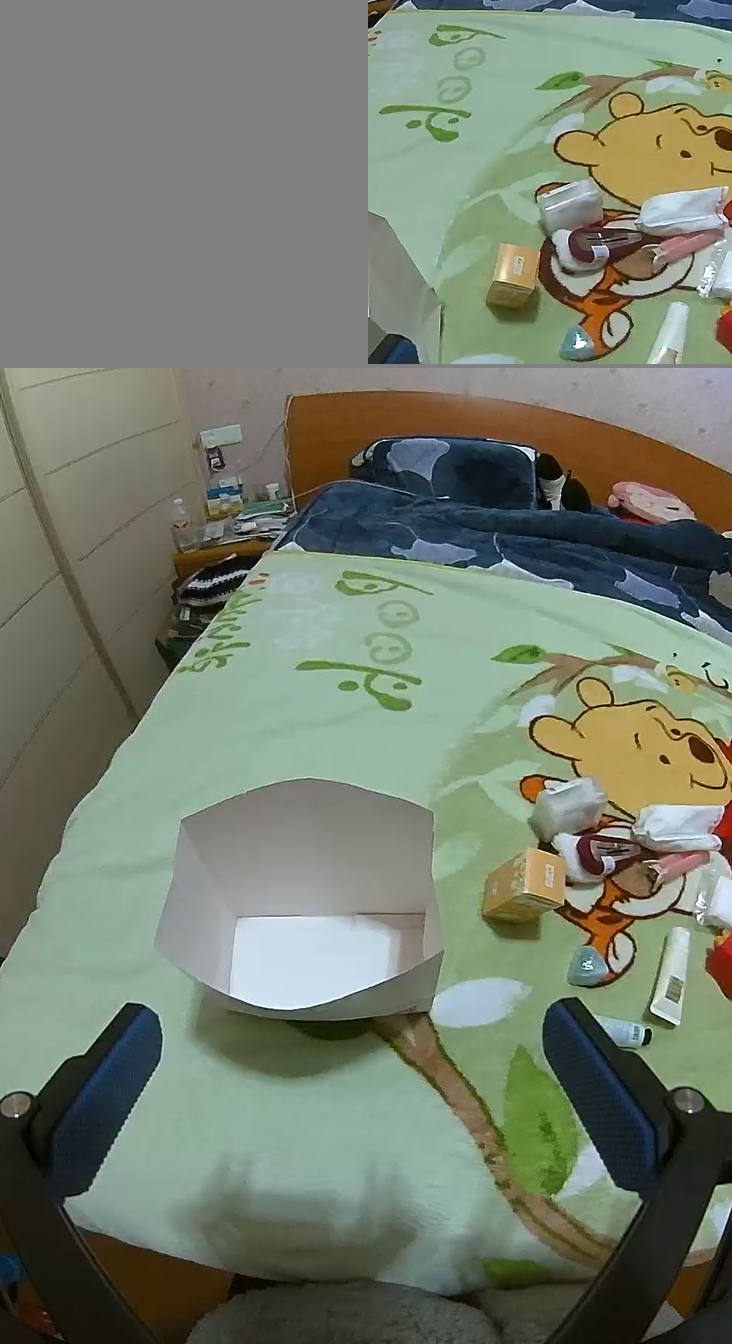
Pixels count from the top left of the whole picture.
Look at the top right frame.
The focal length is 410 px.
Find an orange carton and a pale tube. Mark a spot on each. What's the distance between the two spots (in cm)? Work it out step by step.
Orange carton: at (514, 276), depth ≈ 42.5 cm
Pale tube: at (667, 347), depth ≈ 43.1 cm
Offset in the image plane ≈ 18.5 cm
Depth offset = 43.1 - 42.5 = 0.6 cm
Total distance = √(offset in the image plane² + depth offset²) = √(18.5² + 0.6²) = 18.5 cm
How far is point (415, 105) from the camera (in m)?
0.720
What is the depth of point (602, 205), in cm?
54.2
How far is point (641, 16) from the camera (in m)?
0.974
